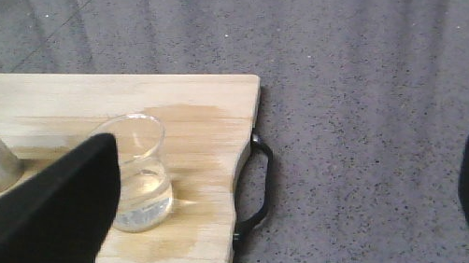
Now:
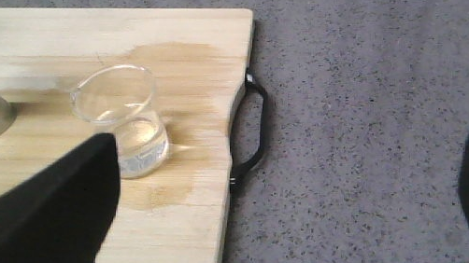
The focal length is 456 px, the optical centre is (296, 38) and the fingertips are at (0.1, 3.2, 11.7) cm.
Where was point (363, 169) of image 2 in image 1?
[370, 228]
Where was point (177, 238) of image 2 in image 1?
out of view
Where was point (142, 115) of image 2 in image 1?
[148, 169]
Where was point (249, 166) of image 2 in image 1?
[253, 223]
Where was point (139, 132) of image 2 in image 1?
[145, 185]
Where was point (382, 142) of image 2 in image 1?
[389, 202]
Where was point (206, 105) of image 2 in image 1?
[212, 162]
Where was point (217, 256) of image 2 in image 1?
out of view
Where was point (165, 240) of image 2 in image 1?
out of view
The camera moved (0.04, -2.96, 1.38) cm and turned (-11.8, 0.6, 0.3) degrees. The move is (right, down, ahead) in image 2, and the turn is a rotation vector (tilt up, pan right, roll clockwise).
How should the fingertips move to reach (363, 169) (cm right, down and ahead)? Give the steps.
In image 1: (370, 228)
Lens distortion: small
With the camera's turn undone = (370, 228) rotated by (11.8, -0.6, -0.3) degrees = (361, 125)
Parallax in y = 125 - 169 = -44 px
Pixels from centre = 125 - 38 = 87 px
Depth = (focal length × move down - pixels from centre × move ahead) / parallax = (456 × (-2.96) - 87 × 1.38) / (-44) = (-1349.76 - 120.06) / (-44) = -1469.82 / (-44) = 33.4 cm
Right of the camera = (x - centre x) × depth / focal length = (363 - 296) × 33.4 / 456 = 4.9 cm
Down from the camera = (y - centre y) × depth / focal length = (169 - 38) × 33.4 / 456 = 9.6 cm
Offset = (right, down, depth) - fingertips = (4.9, 9.6, 33.4) - (0.1, 3.2, 11.7) = (4.8, 6.4, 21.7) cm
Would the fingertips close on that exact spot? no
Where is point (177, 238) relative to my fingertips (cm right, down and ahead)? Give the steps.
In image 1: out of view, so can't triangulate
Estimated depth ≈ 26.8 cm
Right of the camera ≈ -6.9 cm
Down from the camera ≈ 11.6 cm
Offset = (right, down, depth) - fingertips = (-6.9, 11.6, 26.8) - (0.1, 3.2, 11.7) = (-7.0, 8.4, 15.1) cm
Would the fingertips close on that exact spot? no
